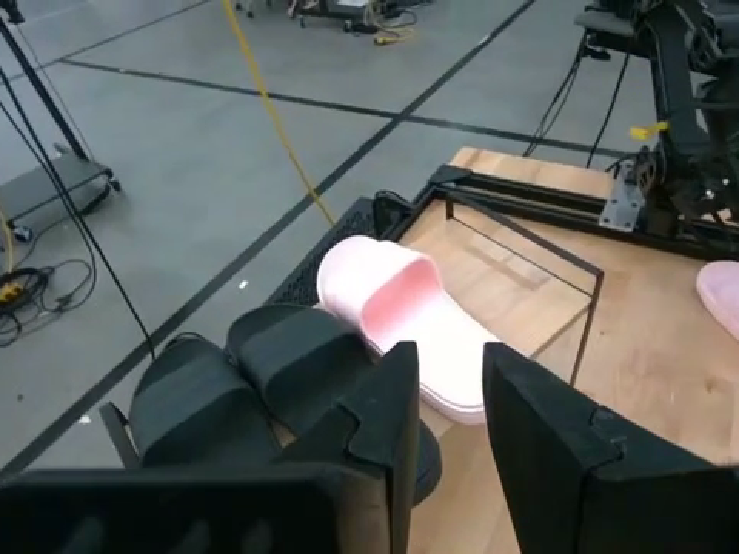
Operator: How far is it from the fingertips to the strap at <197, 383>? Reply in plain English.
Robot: 32.4 centimeters from the fingertips.
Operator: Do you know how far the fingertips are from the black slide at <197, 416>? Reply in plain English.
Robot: roughly 30.5 centimeters
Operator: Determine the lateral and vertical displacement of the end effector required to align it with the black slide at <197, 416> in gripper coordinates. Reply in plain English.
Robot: You'd move 16.2 centimeters left and 15.7 centimeters down.
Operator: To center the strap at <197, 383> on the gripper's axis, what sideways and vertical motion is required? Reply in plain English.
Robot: Move the gripper 17.2 centimeters left and 14.7 centimeters down.
